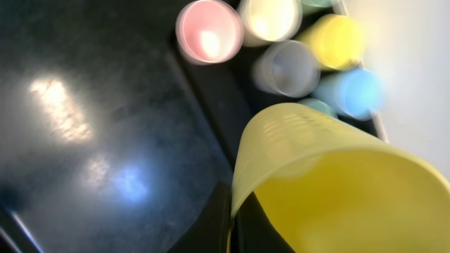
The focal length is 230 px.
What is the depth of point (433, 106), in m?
0.290
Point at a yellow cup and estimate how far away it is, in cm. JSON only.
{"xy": [333, 38], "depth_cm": 32.0}
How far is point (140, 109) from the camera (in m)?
0.342
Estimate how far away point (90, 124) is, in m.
0.326
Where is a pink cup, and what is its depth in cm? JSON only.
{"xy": [209, 30], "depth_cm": 28.4}
